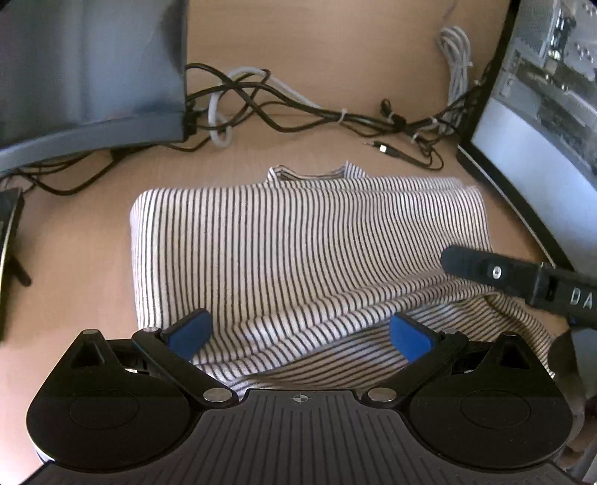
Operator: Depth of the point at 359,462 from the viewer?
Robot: Its depth is about 4.2 cm.
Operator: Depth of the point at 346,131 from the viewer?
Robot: Its depth is about 34.5 cm.
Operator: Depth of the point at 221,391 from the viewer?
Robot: Its depth is about 6.5 cm.
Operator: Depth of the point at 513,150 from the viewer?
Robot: Its depth is about 26.7 cm.
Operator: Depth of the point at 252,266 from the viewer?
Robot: Its depth is about 16.4 cm.
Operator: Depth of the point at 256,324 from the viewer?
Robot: Its depth is about 15.0 cm.
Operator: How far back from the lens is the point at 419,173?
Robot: The camera is 31.5 cm from the point at 419,173.
